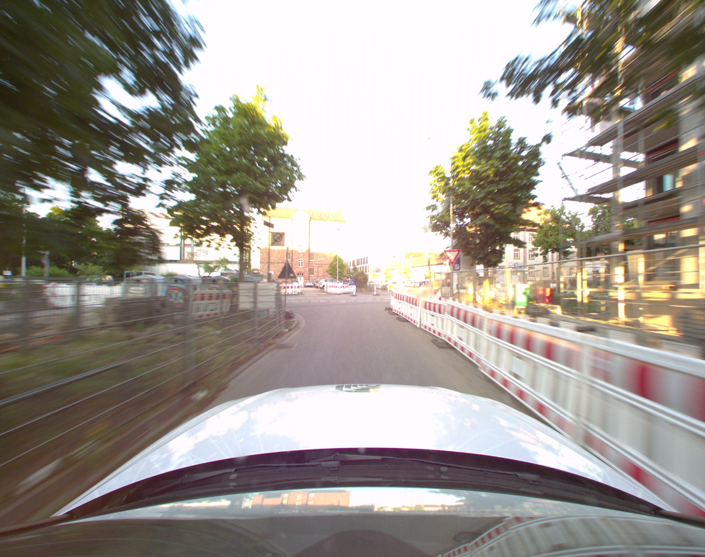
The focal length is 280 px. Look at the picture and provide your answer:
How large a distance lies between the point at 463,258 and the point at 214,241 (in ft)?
41.9

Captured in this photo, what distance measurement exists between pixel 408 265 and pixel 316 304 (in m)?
58.2

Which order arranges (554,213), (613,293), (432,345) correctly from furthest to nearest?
(554,213), (613,293), (432,345)

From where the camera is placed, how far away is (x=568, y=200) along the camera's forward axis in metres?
12.3

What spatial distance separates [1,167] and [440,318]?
7.46 metres

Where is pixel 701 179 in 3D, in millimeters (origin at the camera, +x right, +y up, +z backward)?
(10882, 3050, -8595)

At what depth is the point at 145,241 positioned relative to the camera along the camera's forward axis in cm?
497

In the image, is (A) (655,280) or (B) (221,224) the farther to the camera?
(A) (655,280)

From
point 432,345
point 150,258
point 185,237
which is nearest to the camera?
point 150,258

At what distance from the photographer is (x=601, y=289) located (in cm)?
1143

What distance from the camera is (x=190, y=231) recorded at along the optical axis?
876cm

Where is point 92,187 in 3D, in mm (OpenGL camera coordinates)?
(-2374, 819, -2547)

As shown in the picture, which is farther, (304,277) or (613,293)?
(304,277)

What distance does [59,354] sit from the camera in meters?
5.51

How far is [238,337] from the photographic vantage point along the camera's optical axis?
24.7 ft

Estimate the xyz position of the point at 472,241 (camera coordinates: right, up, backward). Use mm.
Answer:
(5701, 1716, -13132)

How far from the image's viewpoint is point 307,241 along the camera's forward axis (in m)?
71.5

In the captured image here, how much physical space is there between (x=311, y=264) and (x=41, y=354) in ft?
221

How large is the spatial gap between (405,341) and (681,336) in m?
5.29

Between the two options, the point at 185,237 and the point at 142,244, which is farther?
the point at 185,237

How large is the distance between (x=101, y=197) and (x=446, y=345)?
670 centimetres

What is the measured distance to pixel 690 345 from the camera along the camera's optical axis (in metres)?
4.65

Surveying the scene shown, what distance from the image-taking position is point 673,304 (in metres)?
9.30
